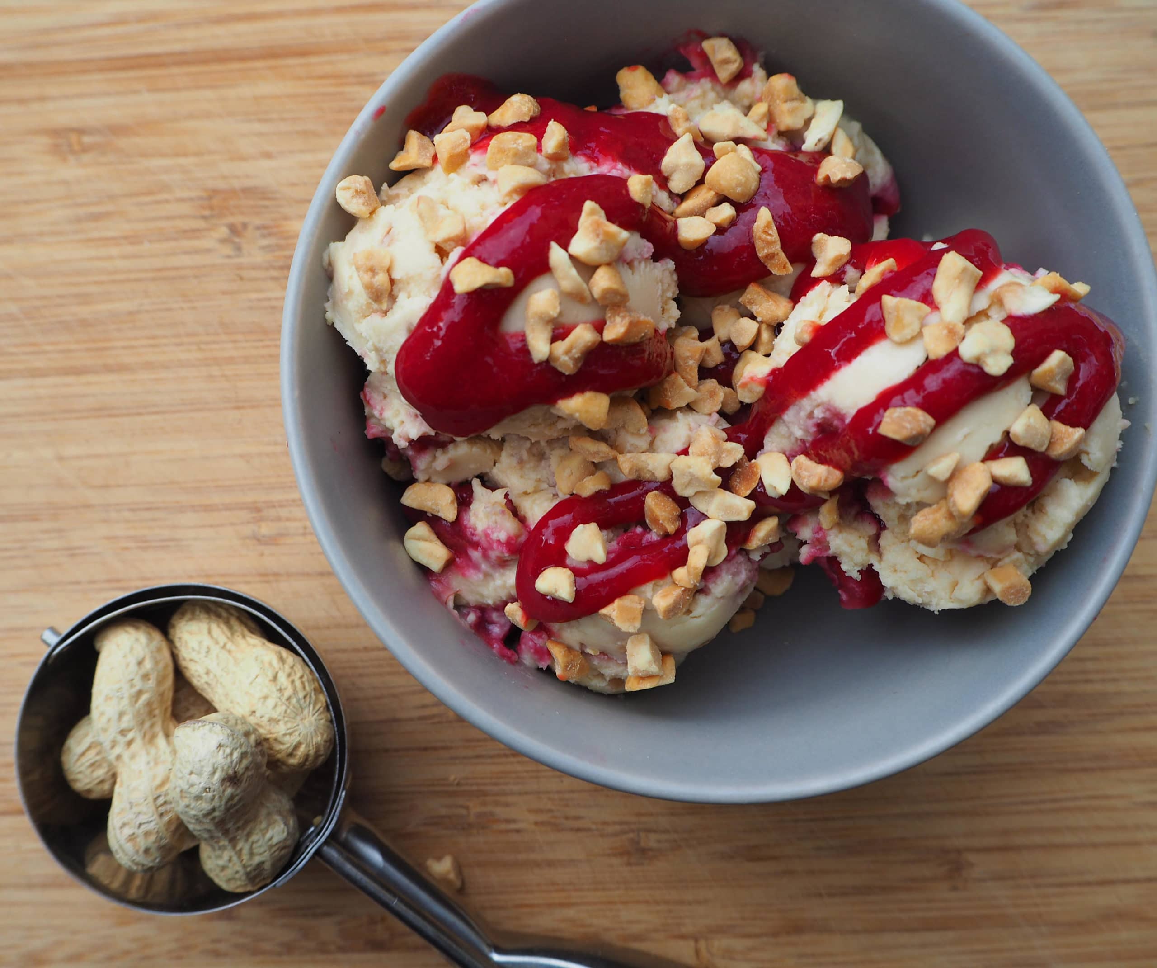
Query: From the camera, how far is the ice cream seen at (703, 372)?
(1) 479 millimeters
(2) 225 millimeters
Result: 2
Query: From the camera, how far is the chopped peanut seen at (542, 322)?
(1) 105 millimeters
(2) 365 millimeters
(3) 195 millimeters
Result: 3
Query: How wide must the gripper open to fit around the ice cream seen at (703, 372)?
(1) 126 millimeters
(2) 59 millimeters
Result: 1
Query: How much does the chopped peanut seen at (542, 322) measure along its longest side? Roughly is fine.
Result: 10 millimeters
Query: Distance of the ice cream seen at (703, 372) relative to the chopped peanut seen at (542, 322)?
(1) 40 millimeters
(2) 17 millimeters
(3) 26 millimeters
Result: 1
